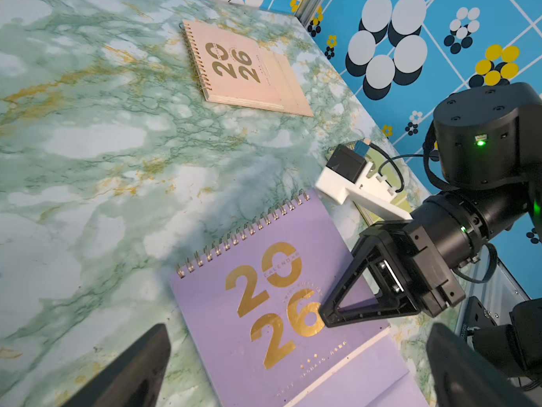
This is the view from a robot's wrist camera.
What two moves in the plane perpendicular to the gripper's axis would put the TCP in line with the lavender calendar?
left 0.9 cm / down 13.3 cm

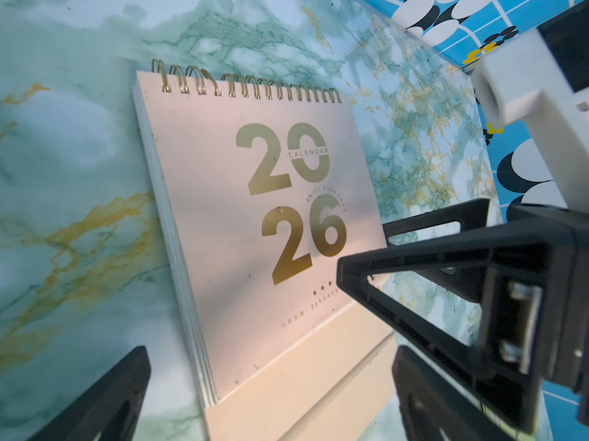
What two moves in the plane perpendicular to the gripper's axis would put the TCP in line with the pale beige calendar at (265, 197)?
left 0.0 cm / up 3.2 cm

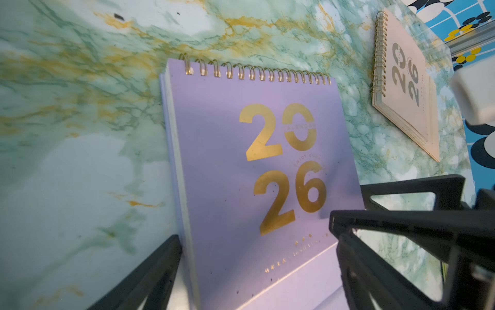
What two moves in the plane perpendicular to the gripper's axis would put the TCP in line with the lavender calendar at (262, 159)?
right 0.4 cm / up 2.6 cm

